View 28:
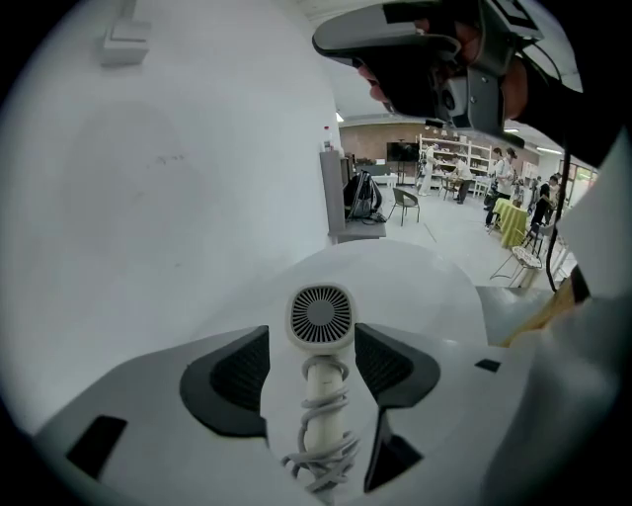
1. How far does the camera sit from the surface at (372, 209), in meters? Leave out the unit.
1.196
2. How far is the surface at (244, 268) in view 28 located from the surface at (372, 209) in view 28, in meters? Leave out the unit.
1.130
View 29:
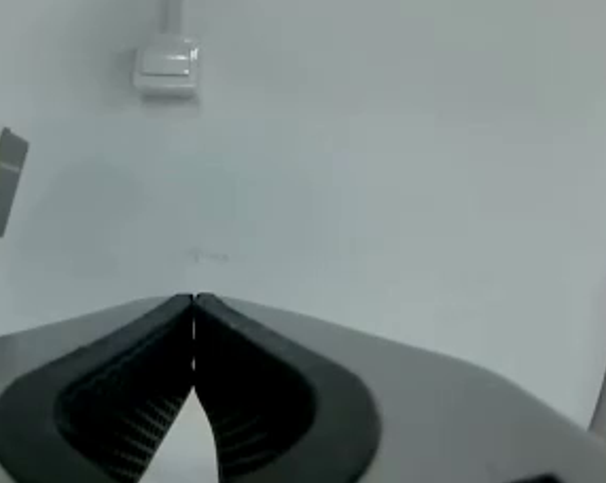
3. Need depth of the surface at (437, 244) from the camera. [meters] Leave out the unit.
0.522
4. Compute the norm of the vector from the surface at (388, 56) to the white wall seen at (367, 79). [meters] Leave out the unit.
0.059
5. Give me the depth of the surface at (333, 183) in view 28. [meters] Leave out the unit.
1.002
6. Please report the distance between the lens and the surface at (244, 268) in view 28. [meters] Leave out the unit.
0.407
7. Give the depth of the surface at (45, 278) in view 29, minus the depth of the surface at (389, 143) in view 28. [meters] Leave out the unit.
-3.326
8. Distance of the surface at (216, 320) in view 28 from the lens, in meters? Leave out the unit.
0.315
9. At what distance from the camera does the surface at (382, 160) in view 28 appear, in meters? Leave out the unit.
4.001
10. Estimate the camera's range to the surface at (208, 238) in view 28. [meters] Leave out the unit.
0.293
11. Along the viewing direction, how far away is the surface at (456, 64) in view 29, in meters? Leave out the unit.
0.498
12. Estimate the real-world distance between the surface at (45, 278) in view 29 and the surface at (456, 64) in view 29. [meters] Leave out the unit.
0.741
